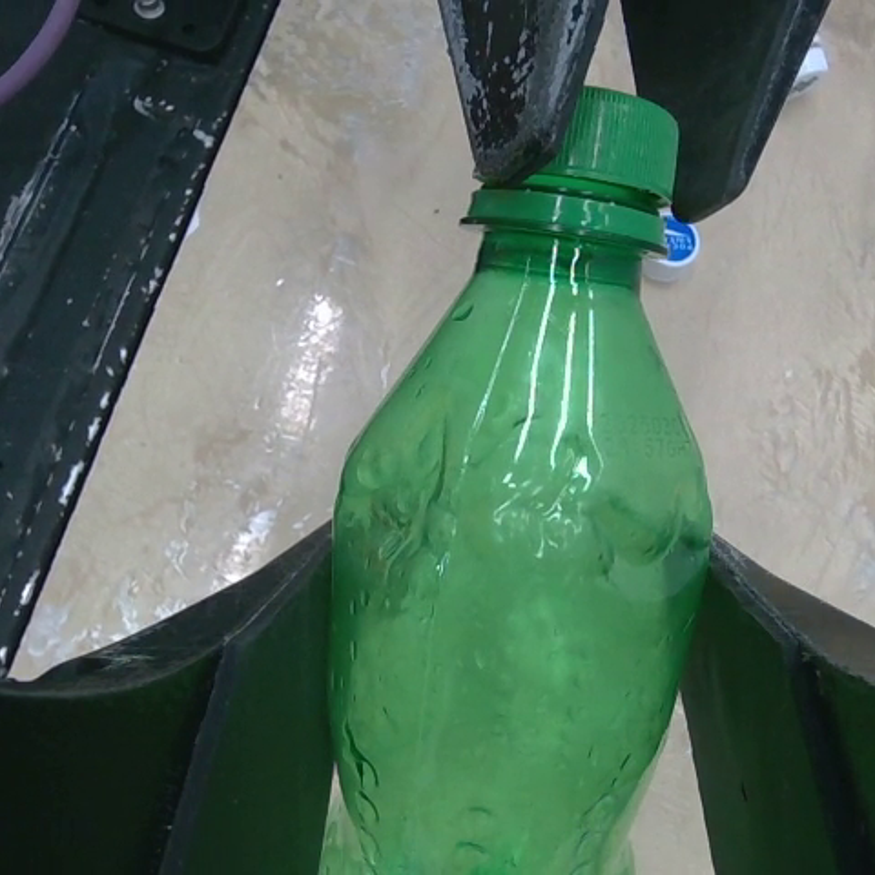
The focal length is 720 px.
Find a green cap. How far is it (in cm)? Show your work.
Position in the image: (622, 137)
Edges: (602, 181), (618, 94)
Size in pixels = √((618 − 602)² + (181 − 94)²) = 88 px
True size ≈ 1.2 cm
Depth = focal length × true size ÷ size in pixels = 720 × 1.2 ÷ 88 = 9.8 cm
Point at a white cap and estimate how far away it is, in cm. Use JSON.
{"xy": [662, 272], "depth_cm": 34.7}
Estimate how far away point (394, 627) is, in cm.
9.9
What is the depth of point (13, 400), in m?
0.289
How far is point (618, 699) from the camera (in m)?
0.100
